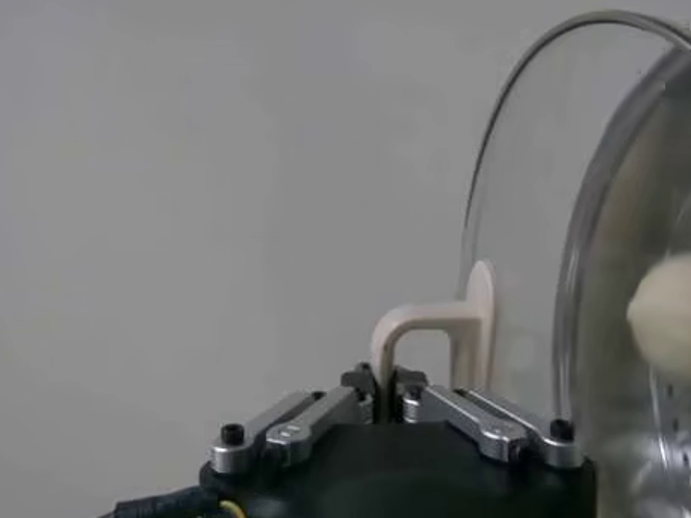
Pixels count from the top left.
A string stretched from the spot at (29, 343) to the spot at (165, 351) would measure 15.8 centimeters.
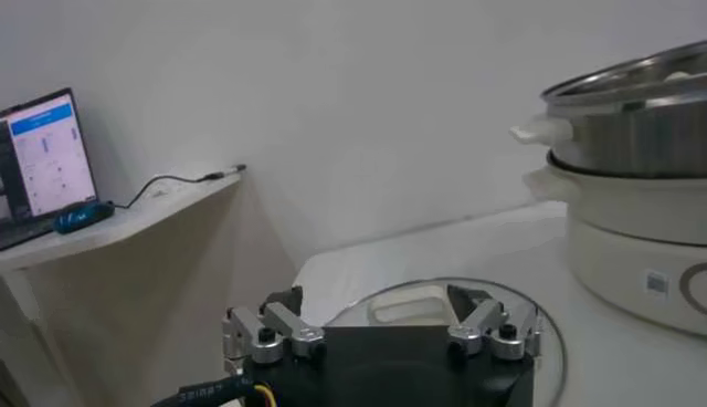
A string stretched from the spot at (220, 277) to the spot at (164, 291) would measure 14.6 centimeters.
